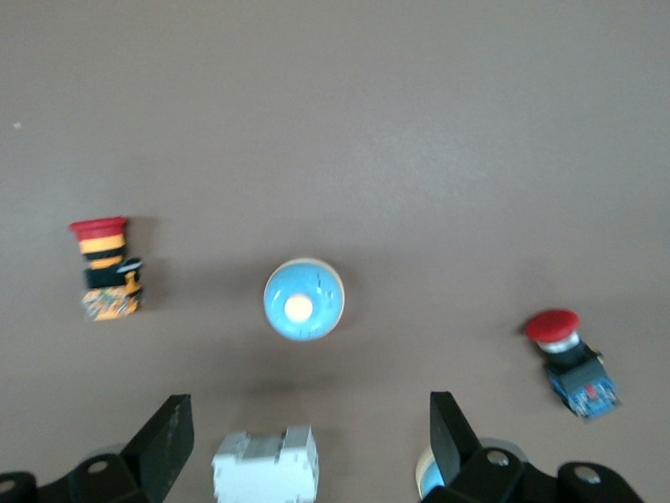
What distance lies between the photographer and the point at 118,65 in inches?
12.51

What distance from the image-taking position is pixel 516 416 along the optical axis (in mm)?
333

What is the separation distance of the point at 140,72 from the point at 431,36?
0.752 feet

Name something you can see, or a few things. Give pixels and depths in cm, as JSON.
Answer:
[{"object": "blue bell", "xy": [303, 301], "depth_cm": 29.4}]

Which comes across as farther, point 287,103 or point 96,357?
point 96,357

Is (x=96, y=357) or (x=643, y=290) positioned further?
(x=96, y=357)

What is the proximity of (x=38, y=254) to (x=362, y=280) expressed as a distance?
0.270m

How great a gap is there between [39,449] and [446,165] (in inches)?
16.58

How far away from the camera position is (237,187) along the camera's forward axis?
32.4 cm

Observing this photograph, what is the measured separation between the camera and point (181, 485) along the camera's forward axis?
34.9 centimetres

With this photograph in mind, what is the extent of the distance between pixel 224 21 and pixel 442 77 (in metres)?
0.174

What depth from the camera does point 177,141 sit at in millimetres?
322

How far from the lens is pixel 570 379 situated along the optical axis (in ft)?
0.979

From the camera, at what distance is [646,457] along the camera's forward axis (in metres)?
0.332

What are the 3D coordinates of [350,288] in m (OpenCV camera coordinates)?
(0.010, 0.029, 0.329)

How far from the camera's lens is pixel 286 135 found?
12.55 inches

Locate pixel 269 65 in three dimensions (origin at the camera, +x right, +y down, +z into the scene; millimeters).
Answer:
(-53, -146, 314)
